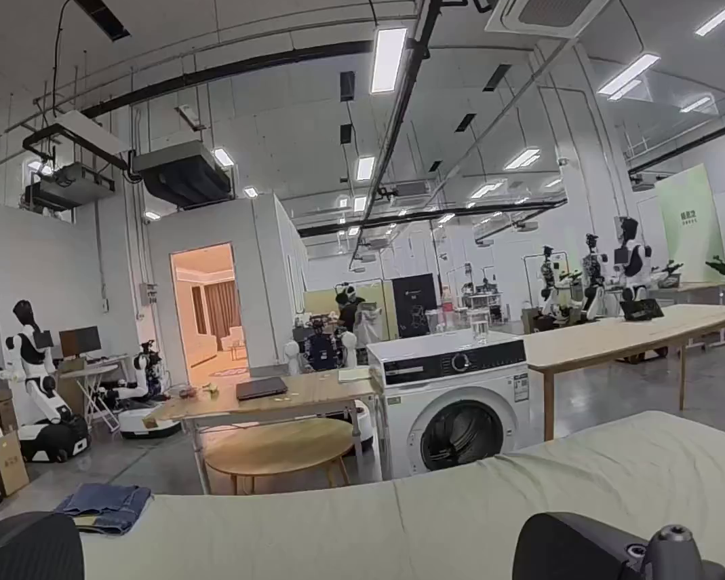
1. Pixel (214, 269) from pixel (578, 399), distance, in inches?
228.4
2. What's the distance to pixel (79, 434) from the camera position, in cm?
269.2
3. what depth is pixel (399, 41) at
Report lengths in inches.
127.5
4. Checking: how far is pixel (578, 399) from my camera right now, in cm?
307.9
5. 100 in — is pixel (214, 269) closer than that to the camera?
No
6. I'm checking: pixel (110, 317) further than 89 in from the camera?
Yes
